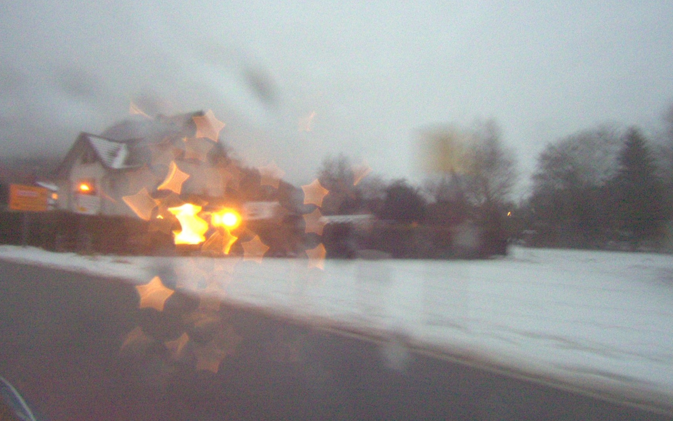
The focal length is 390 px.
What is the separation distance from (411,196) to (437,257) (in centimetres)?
847

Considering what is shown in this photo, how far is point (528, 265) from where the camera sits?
2419cm

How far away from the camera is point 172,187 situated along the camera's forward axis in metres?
33.4

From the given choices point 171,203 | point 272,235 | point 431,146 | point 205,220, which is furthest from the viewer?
point 205,220

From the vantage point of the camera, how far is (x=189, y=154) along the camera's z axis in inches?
1378

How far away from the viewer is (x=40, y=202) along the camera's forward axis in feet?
64.9

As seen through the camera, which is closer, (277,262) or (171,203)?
(277,262)

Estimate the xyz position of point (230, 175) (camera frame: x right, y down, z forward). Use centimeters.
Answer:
(-1031, -334, 3801)

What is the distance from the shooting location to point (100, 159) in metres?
29.6

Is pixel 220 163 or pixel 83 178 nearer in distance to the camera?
pixel 83 178

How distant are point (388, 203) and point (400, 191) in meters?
1.46

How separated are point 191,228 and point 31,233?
8481mm

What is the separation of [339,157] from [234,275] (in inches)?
1497

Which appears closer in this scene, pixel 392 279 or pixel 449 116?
pixel 449 116

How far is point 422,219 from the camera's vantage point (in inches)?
1344

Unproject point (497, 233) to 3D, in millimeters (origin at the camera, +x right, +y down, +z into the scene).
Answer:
(11284, 1614, 27431)

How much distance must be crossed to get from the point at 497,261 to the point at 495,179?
871cm

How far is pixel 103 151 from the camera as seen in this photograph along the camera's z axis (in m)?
30.7

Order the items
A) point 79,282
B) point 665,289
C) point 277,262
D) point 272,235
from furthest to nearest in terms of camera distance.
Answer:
point 272,235, point 277,262, point 665,289, point 79,282

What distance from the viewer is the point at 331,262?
25058 millimetres

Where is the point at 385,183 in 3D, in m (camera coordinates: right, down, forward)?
(4.53, -2.38, 35.79)

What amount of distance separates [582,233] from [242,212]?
136 feet

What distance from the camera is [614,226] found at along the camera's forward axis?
40.9 metres
